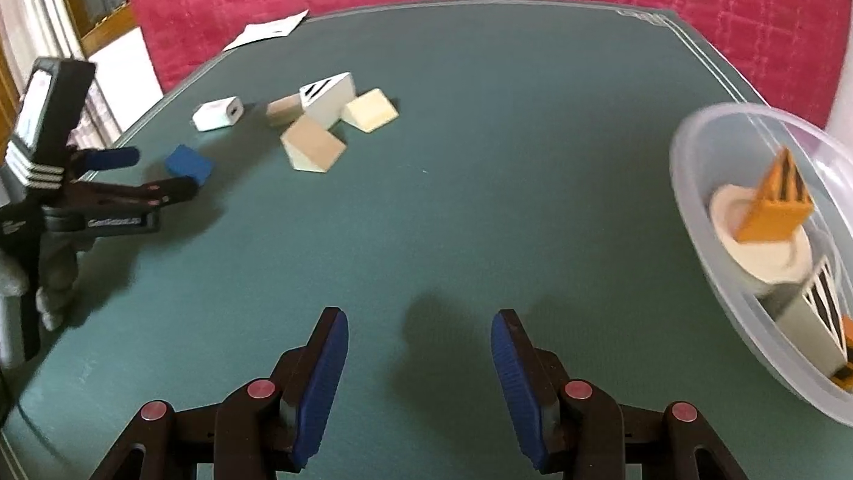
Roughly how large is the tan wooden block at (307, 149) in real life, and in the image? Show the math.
True span: about 3.5 cm
Edge pixels: (293, 167), (324, 128)
Span in the image = sqrt((324 - 293)^2 + (167 - 128)^2) = 50 px
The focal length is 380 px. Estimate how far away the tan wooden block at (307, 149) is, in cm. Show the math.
Depth = focal length * true span / span in the image = 380 * 3.5 / 50 = 26.6 cm
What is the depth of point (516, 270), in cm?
16.9
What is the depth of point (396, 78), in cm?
33.6
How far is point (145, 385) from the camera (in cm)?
14.7
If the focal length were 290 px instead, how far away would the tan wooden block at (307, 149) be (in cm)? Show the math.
Depth = focal length * true span / span in the image = 290 * 3.5 / 50 = 20.3 cm
